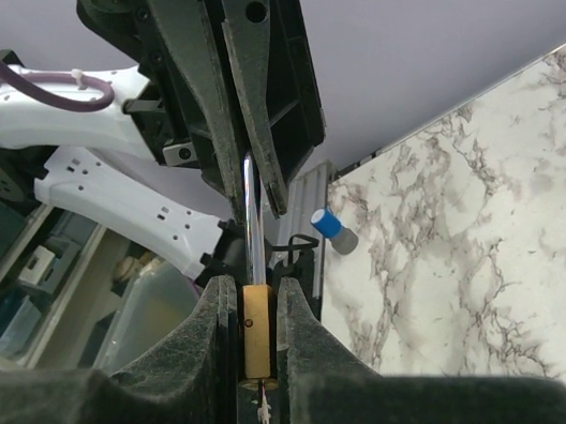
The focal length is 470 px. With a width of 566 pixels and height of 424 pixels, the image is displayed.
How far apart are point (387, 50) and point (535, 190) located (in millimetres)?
295

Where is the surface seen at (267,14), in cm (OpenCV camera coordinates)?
(-0.6, -7.5, 17.9)

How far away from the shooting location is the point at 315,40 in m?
0.647

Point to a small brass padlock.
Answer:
(256, 331)

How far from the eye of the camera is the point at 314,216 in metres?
0.582

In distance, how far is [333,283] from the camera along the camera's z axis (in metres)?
0.578

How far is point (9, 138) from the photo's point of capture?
41.8 cm

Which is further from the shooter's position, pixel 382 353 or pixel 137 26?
pixel 382 353

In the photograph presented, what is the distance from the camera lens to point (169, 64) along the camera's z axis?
20.1cm

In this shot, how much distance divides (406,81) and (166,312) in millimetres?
570

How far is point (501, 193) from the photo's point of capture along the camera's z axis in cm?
48.6

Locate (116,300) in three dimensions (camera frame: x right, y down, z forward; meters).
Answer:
(-1.002, 0.533, 2.770)

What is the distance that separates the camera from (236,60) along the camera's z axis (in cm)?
17.0

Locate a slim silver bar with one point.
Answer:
(248,220)

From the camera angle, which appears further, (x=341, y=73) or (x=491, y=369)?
(x=341, y=73)

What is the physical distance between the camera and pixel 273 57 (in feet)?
0.659

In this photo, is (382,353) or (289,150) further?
(382,353)

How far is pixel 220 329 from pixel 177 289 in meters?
0.815

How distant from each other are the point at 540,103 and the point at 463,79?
0.152m
